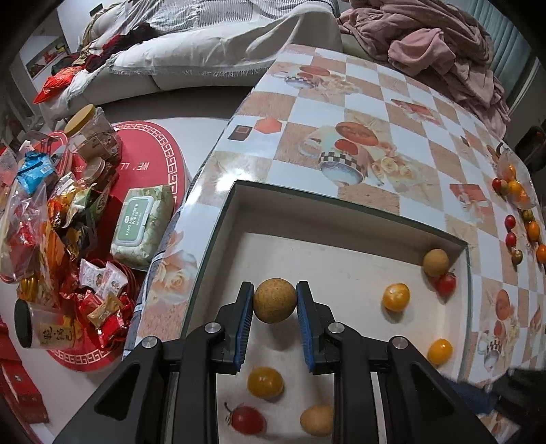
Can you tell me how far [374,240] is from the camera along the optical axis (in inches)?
6.42

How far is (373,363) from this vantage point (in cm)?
6.2

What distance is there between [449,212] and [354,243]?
14.4cm

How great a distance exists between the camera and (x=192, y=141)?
936 millimetres

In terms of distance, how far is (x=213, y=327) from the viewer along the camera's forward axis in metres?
0.075

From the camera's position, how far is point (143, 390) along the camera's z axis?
0.041m

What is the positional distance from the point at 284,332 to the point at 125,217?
0.354 metres

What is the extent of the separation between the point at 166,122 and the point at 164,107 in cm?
18.6

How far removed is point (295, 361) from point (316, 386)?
2.6 centimetres

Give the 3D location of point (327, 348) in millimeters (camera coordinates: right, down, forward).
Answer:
(20, 44, 71)

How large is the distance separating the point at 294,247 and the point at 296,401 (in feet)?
0.388

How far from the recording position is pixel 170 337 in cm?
13.4

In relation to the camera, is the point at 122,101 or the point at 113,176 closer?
the point at 113,176

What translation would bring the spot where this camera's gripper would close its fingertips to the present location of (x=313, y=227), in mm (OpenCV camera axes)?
(31, -39, 37)

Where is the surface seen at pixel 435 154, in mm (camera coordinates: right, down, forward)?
(222, -110, 215)

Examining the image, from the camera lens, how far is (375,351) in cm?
6.5

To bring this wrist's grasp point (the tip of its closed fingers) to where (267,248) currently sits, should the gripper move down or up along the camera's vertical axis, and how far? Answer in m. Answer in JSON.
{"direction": "up", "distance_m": 0.023}

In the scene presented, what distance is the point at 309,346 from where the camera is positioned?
7.2cm

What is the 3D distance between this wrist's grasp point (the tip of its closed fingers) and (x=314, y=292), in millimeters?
34

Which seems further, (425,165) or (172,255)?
(425,165)

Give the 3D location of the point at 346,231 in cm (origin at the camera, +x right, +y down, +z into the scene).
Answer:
(5.8, -0.1, 16.5)

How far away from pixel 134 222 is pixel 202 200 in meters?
0.228

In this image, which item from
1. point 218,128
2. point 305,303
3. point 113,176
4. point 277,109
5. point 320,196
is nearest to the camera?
point 305,303

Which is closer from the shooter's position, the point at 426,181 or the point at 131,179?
the point at 426,181

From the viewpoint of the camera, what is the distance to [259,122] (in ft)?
0.719

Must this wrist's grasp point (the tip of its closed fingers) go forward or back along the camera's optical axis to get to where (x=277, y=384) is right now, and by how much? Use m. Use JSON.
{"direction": "back", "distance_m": 0.025}

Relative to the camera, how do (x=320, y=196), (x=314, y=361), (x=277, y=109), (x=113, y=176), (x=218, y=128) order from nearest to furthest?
(x=314, y=361)
(x=320, y=196)
(x=277, y=109)
(x=113, y=176)
(x=218, y=128)
